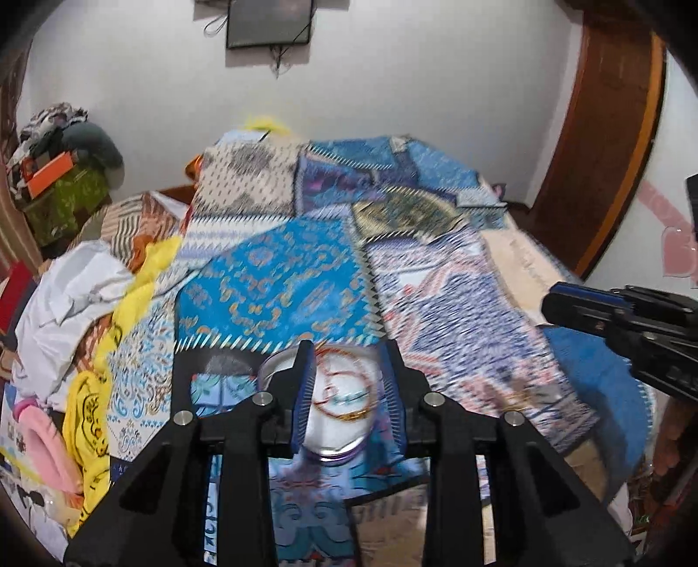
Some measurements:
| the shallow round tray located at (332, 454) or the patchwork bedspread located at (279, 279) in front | shallow round tray |
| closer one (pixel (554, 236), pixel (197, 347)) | pixel (197, 347) |
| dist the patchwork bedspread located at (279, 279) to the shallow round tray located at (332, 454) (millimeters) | 201 |
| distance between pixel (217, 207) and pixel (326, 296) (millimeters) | 365 |
